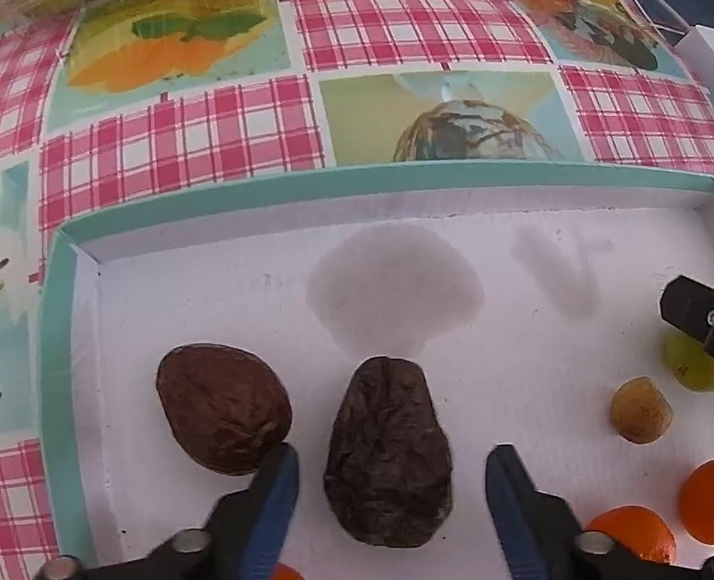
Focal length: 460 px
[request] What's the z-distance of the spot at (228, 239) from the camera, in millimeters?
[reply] Looks like 158mm.
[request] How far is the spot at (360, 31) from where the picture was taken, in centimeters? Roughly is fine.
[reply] About 19cm from the camera.
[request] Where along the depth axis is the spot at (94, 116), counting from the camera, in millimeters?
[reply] I'd estimate 168mm.
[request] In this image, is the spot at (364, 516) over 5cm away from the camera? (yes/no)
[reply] Yes.
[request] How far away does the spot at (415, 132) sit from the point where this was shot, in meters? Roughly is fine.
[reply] 0.18m or so.
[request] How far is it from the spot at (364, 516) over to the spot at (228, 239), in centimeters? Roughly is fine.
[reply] Around 10cm, point to point.
